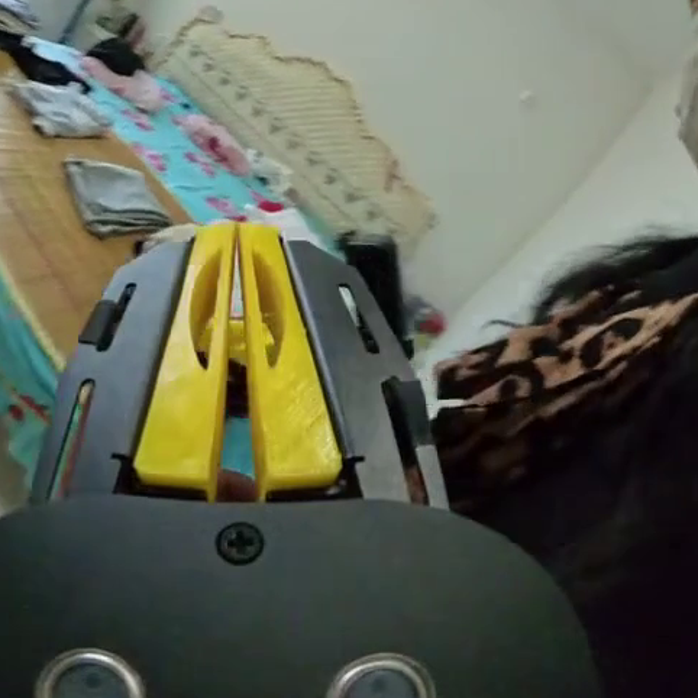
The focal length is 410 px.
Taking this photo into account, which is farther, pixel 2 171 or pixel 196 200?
pixel 196 200

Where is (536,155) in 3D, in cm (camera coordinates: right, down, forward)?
(133.6, -116.7, 247.3)

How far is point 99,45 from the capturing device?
4.676 feet

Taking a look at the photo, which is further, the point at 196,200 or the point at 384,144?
the point at 384,144

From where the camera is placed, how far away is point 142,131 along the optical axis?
145.4cm

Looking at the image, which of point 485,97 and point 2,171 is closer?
point 2,171

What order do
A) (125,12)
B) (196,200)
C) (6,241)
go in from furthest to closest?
(125,12)
(196,200)
(6,241)

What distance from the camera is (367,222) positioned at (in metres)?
2.525

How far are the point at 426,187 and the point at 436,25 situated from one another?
3.749 ft

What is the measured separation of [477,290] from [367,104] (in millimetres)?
1469

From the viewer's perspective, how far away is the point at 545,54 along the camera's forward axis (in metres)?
2.213

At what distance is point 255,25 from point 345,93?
961 mm

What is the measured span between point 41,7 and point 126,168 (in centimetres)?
240.8

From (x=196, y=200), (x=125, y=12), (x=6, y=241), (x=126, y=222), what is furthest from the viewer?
(x=125, y=12)

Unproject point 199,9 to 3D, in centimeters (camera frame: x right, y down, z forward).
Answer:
(-104.5, -267.0, 231.2)

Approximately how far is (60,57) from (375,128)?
2.038 meters

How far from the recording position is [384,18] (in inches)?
88.37

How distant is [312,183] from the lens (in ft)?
8.154

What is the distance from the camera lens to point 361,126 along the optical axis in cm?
241.3

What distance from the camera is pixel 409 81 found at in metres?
2.394

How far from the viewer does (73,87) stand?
1056mm

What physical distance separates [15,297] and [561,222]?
2.754m

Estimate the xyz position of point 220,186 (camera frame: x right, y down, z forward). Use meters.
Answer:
(-0.568, -0.733, 1.687)
